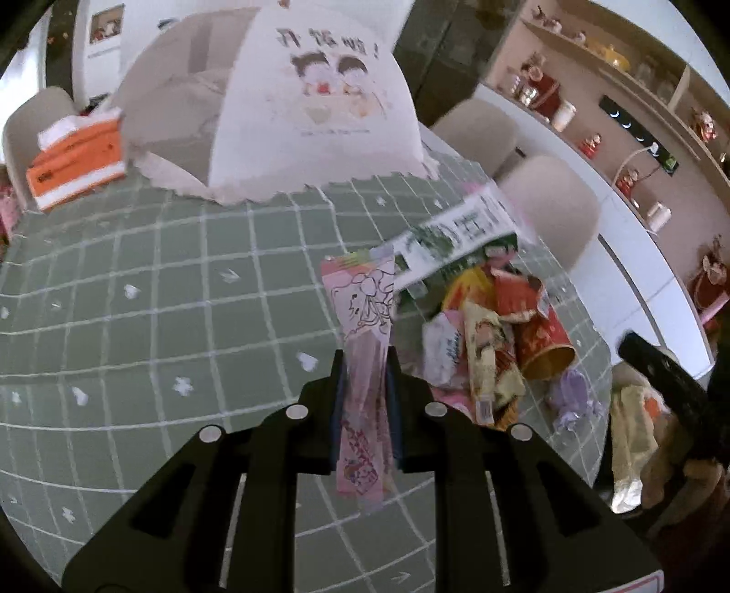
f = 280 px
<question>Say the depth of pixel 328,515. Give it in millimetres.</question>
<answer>145 millimetres</answer>
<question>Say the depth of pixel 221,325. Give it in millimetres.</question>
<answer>202 millimetres</answer>
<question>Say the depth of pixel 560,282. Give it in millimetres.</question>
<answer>416 millimetres</answer>
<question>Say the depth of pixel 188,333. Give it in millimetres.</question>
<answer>188 millimetres</answer>
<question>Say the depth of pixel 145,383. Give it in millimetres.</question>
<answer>153 millimetres</answer>
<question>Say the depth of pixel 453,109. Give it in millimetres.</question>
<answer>1011 millimetres</answer>
